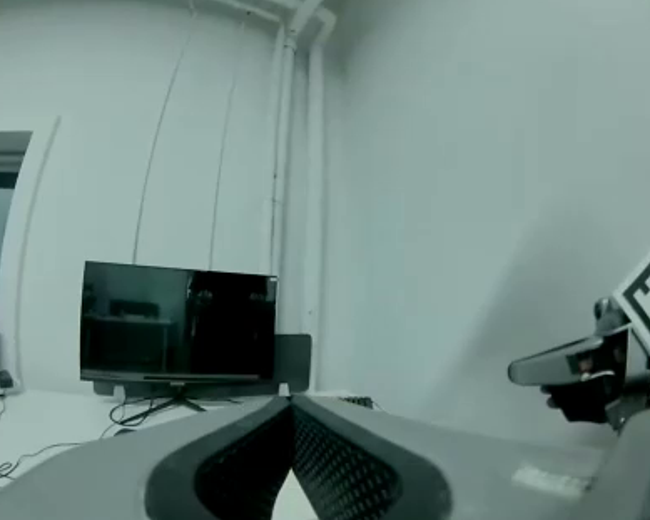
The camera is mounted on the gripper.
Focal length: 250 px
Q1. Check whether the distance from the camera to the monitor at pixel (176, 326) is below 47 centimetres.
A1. Nope.

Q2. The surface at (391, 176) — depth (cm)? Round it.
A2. 111 centimetres.

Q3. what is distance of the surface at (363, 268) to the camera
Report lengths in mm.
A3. 1209 millimetres.

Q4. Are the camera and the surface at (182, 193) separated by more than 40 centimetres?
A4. Yep.

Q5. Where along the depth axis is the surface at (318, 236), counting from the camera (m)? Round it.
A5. 1.14 metres.

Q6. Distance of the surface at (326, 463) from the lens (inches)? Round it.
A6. 3 inches.

